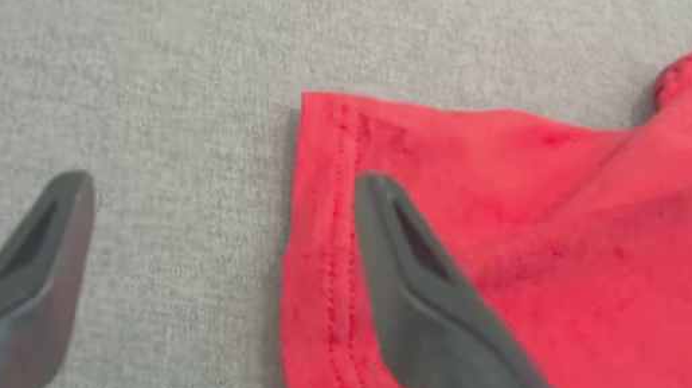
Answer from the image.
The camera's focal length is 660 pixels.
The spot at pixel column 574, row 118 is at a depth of 255 mm.
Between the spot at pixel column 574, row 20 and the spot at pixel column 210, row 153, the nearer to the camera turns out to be the spot at pixel column 210, row 153.
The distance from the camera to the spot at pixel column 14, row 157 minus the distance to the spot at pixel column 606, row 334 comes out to -37 mm.
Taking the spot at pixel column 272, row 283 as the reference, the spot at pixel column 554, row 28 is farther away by 116 mm.
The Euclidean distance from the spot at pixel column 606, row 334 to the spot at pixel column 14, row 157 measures 157 mm.
